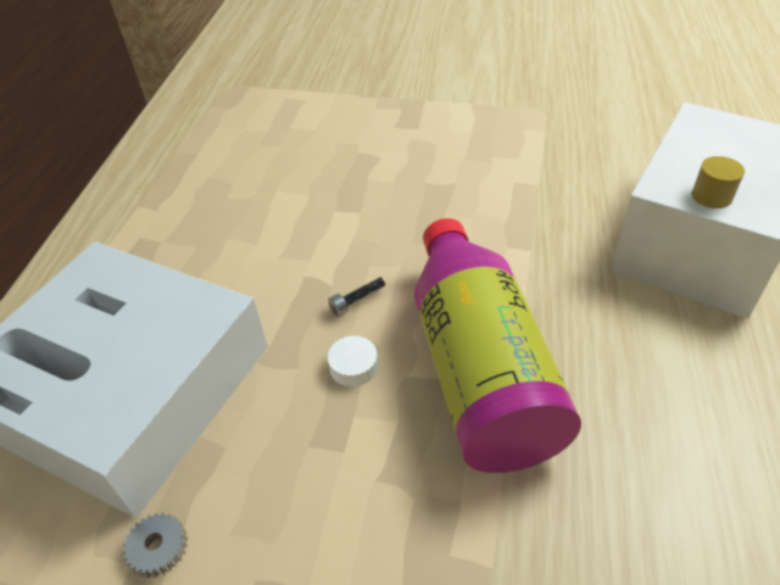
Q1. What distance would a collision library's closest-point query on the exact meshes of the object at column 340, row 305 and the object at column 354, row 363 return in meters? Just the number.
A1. 0.025

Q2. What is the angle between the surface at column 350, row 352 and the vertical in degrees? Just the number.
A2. 90

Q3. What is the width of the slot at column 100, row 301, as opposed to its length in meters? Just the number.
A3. 0.012

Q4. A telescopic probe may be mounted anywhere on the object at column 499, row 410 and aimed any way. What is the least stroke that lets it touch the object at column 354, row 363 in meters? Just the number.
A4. 0.033

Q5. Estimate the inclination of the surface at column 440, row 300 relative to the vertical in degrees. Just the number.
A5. 45

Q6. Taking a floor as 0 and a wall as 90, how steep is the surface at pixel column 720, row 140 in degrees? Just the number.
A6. 0

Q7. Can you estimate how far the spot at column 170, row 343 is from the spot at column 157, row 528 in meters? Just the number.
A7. 0.102

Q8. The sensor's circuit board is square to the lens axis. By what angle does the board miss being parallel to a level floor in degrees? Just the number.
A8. 43

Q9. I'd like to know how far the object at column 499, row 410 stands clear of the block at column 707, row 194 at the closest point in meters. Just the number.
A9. 0.086

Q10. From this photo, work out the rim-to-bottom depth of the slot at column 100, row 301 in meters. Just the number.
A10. 0.017

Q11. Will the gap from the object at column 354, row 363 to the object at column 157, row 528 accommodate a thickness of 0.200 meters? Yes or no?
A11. no

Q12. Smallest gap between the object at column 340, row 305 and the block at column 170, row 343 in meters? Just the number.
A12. 0.050

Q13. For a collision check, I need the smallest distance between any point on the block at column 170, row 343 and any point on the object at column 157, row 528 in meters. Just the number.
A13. 0.007

